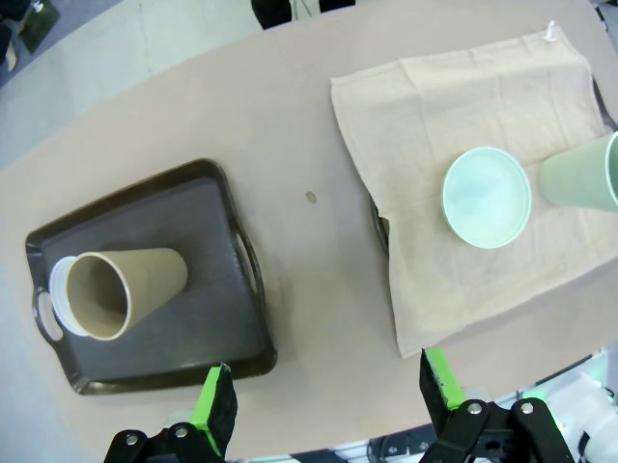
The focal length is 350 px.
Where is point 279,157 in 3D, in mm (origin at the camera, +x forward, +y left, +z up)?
(426, 30, 101)

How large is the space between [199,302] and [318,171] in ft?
0.740

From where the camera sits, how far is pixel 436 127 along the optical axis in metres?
0.409

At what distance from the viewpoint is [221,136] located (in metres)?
0.422

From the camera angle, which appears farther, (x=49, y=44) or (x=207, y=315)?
(x=49, y=44)

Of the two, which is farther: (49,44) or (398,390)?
(49,44)

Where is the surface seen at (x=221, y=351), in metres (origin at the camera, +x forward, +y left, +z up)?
(0.441, 0.109, -0.150)

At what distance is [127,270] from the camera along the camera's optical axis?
275 mm

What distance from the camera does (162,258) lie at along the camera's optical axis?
0.371 meters

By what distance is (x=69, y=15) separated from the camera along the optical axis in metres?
1.139

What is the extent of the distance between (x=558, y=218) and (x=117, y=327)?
53.7 centimetres

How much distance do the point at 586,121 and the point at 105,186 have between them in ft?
2.217

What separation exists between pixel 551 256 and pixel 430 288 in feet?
0.594

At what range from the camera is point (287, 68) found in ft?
1.368

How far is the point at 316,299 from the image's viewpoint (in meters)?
0.443

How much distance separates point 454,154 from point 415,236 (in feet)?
0.379

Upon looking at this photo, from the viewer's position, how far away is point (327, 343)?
1.472 feet

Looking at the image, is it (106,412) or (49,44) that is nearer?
(106,412)

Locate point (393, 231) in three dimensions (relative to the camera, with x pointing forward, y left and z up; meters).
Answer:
(0.416, -0.109, 0.008)

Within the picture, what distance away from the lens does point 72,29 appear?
114.9cm

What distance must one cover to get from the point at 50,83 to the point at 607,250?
1.889 m
